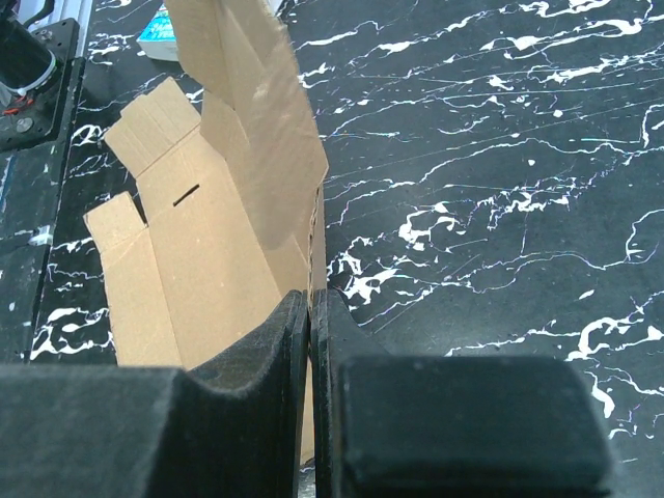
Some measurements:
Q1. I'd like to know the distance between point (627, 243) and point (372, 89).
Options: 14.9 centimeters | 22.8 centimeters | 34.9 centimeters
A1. 22.8 centimeters

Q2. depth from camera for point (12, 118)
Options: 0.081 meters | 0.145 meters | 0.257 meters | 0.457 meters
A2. 0.457 meters

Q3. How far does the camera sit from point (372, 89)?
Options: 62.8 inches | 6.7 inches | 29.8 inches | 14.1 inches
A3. 14.1 inches

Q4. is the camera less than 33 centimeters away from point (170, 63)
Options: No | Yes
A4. No

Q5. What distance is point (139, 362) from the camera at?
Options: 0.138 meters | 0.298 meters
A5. 0.298 meters

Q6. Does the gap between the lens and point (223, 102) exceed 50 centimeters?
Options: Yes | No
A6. No

